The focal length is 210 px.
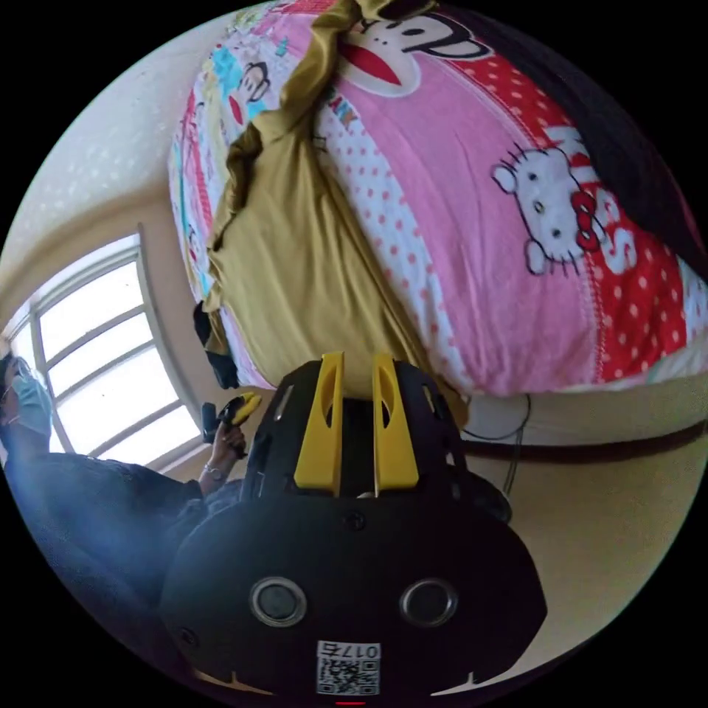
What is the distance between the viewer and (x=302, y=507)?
47mm
